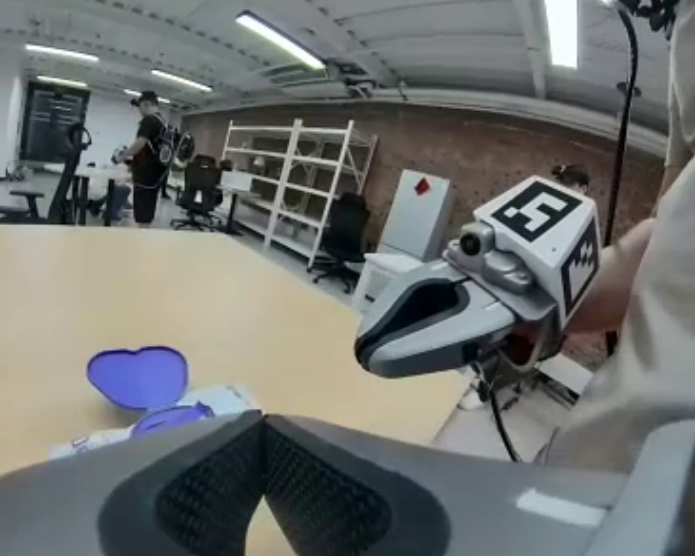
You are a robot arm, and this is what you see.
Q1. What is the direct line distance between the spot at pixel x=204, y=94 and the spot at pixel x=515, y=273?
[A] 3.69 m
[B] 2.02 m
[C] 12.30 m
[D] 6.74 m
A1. [D]

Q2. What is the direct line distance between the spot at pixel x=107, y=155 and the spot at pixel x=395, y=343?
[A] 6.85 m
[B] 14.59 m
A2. [A]

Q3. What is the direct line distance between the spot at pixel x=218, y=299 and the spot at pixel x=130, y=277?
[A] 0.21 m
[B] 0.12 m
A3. [A]

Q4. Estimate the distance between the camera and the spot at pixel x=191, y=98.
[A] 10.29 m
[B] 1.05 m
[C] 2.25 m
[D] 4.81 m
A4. [D]

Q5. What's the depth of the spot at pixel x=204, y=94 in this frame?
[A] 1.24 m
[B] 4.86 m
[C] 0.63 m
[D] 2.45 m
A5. [B]

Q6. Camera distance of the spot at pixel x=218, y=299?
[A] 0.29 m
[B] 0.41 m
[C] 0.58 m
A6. [C]

